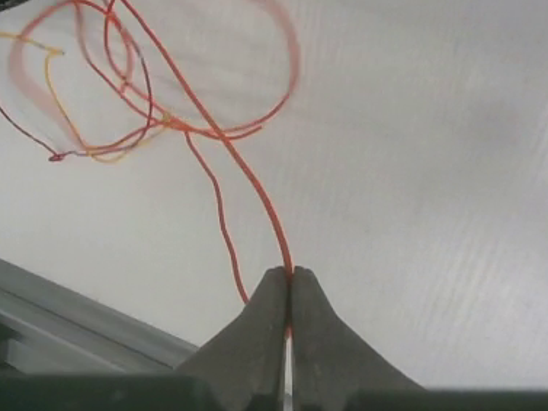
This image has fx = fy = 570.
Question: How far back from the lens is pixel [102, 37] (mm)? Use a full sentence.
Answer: Relative to the camera, pixel [102, 37] sits at a depth of 330 millimetres.

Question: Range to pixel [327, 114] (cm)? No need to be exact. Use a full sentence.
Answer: Seen from the camera, pixel [327, 114] lies at a depth of 29 centimetres.

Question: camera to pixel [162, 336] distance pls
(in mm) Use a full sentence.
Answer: The depth of pixel [162, 336] is 357 millimetres.

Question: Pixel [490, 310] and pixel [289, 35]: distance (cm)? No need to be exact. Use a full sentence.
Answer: Taking depth into account, pixel [490, 310] and pixel [289, 35] are 17 centimetres apart.

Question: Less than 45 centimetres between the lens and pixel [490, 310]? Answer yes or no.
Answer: Yes.

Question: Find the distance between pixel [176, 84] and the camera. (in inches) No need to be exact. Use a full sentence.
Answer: In this image, the depth of pixel [176, 84] is roughly 13 inches.

